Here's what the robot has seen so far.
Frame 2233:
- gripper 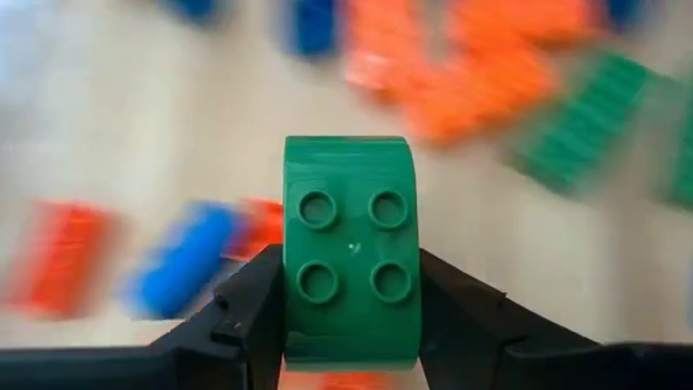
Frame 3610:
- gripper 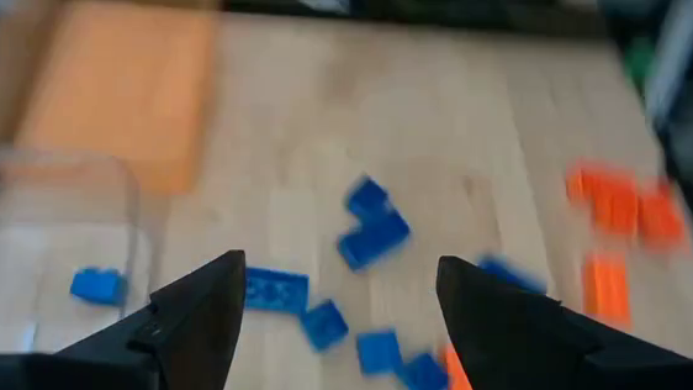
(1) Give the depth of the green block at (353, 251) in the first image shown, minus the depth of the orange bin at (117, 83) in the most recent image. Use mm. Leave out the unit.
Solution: -325
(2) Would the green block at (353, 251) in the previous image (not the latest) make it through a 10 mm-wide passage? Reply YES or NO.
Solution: NO.
